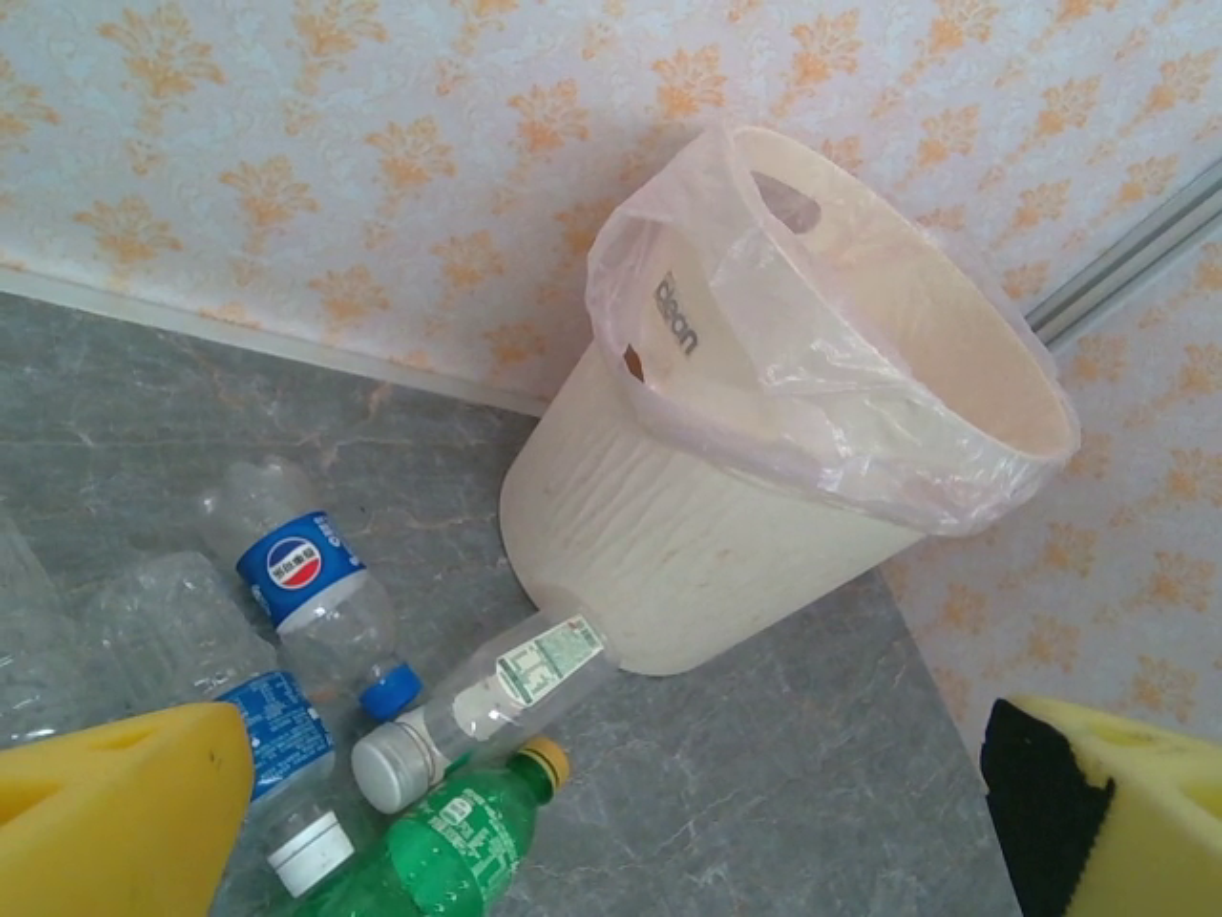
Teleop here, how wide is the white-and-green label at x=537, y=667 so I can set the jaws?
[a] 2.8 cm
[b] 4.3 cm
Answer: a
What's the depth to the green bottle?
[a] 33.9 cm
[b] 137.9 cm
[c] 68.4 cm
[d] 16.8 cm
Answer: a
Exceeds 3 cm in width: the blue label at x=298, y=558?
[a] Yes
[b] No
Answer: a
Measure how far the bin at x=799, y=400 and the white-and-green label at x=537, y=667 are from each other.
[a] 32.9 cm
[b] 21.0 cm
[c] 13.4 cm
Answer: b
